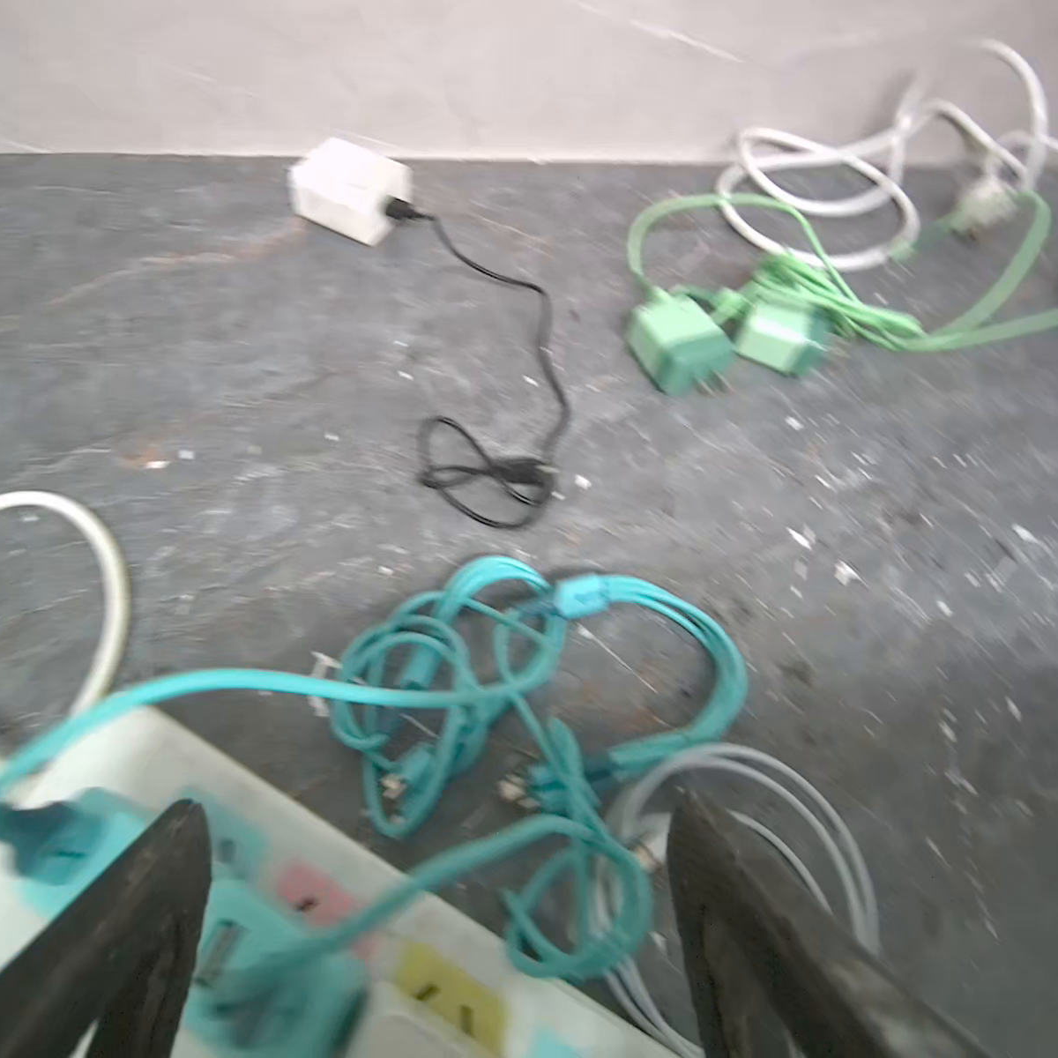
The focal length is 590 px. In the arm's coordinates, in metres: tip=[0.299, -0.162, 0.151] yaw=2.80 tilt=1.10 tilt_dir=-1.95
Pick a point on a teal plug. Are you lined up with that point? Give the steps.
Teal plug: pixel (266, 972)
Spot straight below the gripper: (411, 905)
Offset right in the picture ~ -0.034 m
Offset up in the picture ~ -0.015 m
Picture right, in the arm's axes = (cos(yaw), sin(yaw)) = (cos(2.80), sin(2.80)) = (-0.942, 0.335)
Picture up, in the arm's axes = (-sin(yaw), cos(yaw)) = (-0.335, -0.942)
Move = offset right * picture right + offset up * picture up = -0.034 * (-0.942, 0.335) + (-0.015) * (-0.335, -0.942) = (0.037, 0.003) m
Goal = tip + move = (0.299, -0.162) + (0.037, 0.003) = (0.336, -0.159) m
Distance to move = sqrt(0.037**2 + 0.003**2) = 0.037 m
Lined up (within 0.02 m)? 0.037 >= 0.02, so no
